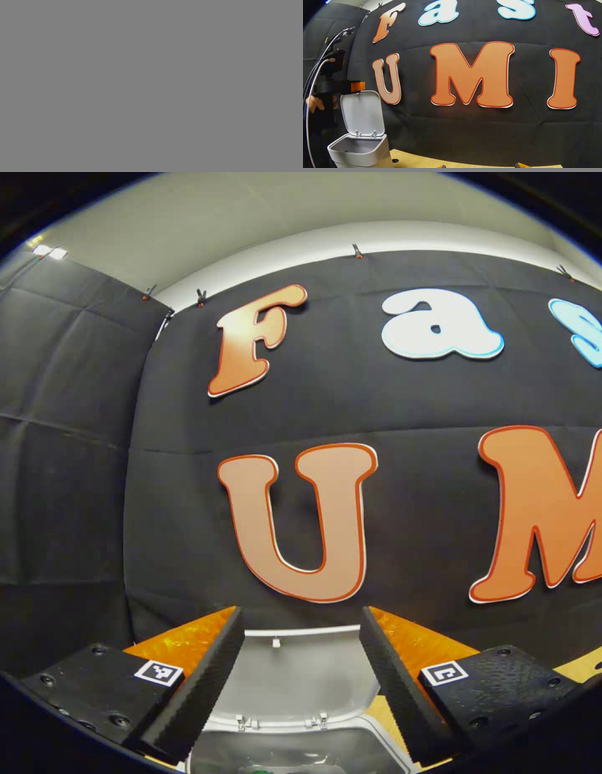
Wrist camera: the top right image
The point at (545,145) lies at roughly 446 mm from the camera.
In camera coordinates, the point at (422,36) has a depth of 658 mm.
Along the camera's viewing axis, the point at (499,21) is 526 mm out.
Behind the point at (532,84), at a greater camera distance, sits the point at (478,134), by 87 mm.
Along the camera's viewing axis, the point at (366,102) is 455 mm out.
